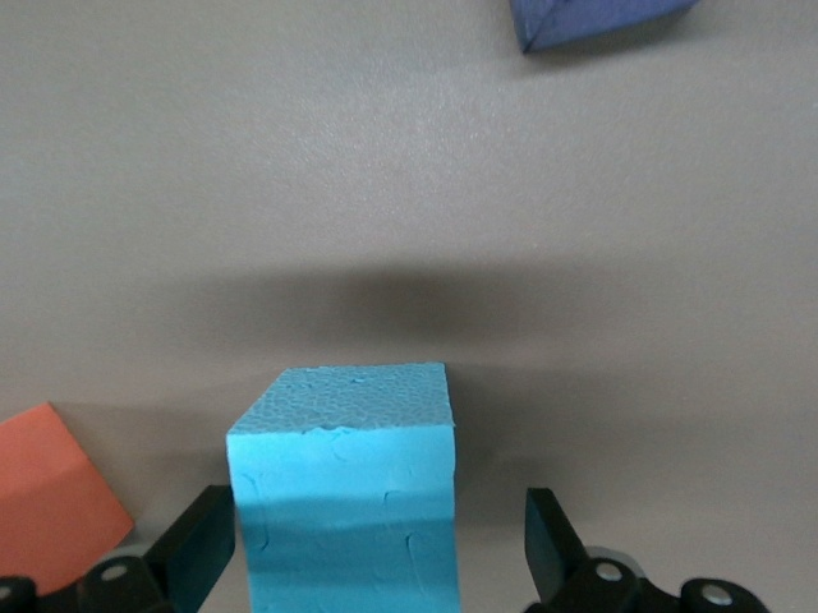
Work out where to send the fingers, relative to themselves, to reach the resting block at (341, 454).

The hand-frame displacement from the fingertips to the resting block at (341, 454) is 0.008 m to the left, 0.029 m up and 0.035 m back.

